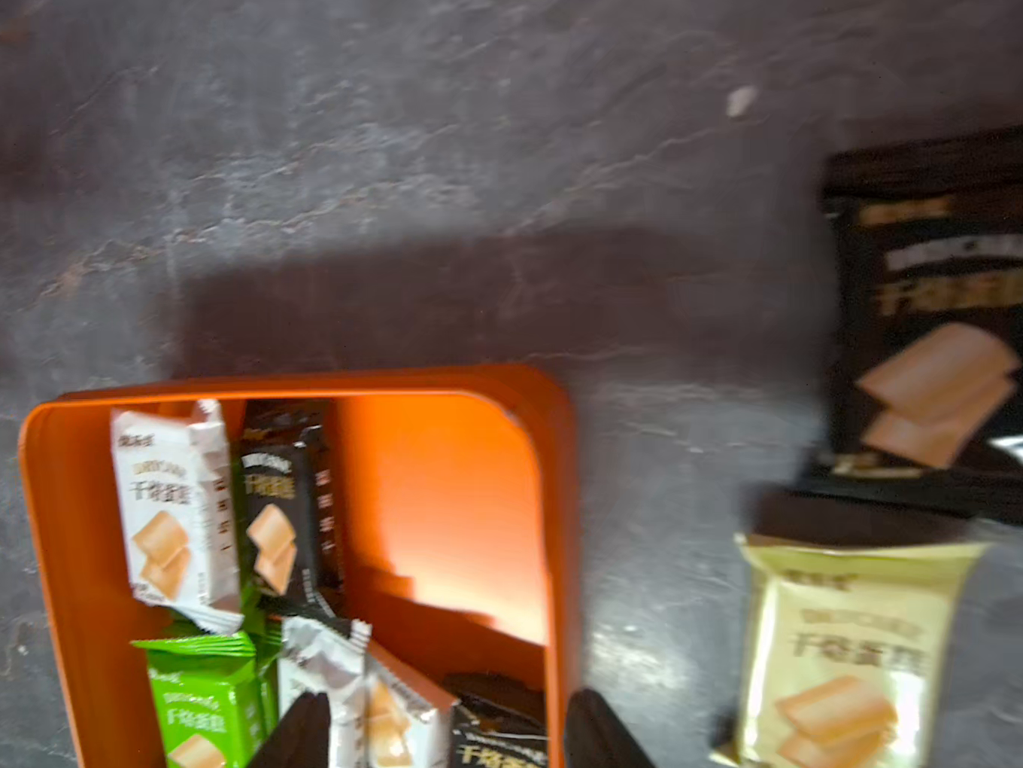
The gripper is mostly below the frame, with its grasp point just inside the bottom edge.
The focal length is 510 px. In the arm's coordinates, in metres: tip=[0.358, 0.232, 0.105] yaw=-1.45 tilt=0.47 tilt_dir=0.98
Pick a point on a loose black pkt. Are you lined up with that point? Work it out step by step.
Loose black pkt: pixel (955, 322)
Where the gripper would land: (537, 549)
Gap right in the picture ≈ 0.099 m
Gap up in the picture ≈ 0.071 m
Picture right, in the arm's axes = (cos(yaw), sin(yaw)) = (cos(-1.45), sin(-1.45)) = (0.121, -0.993)
Picture up, in the arm's axes = (-sin(yaw), cos(yaw)) = (0.993, 0.121)
Move = gap right * picture right + gap up * picture up = 0.099 * (0.121, -0.993) + 0.071 * (0.993, 0.121) = (0.082, -0.090) m
Target = tip + move = (0.358, 0.232) + (0.082, -0.090) = (0.440, 0.142) m
Length of the move = sqrt(0.082^2 + (-0.090)^2) = 0.122 m
Lined up (within 0.02 m)? 0.122 >= 0.02, so no
